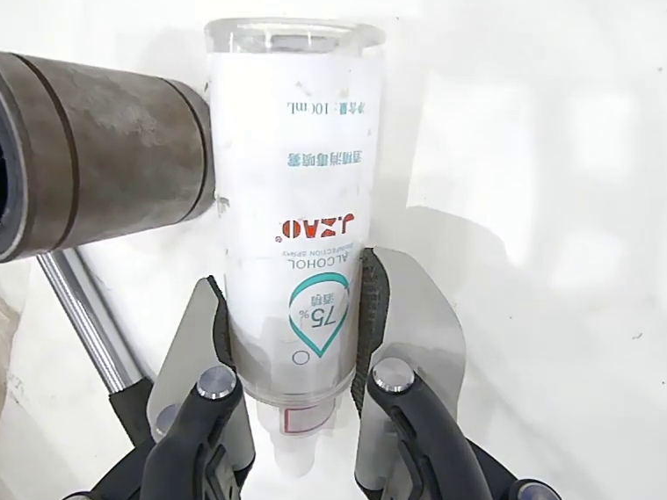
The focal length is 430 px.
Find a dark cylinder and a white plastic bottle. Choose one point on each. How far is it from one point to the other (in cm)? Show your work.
Dark cylinder: pixel (33, 154), depth ≈ 9.2 cm
White plastic bottle: pixel (295, 90), depth ≈ 7.5 cm
Gap in the image plane ≈ 5.9 cm
Depth gap = 9.2 - 7.5 = 1.7 cm
Straight-line distance = sqrt(gap in the image plane^2 + depth gap^2) = sqrt(5.9^2 + 1.7^2) = 6.1 cm
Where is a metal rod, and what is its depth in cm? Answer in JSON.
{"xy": [68, 276], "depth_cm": 19.3}
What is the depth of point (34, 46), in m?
0.172
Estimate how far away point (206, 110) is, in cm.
14.6
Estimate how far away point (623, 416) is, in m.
0.116
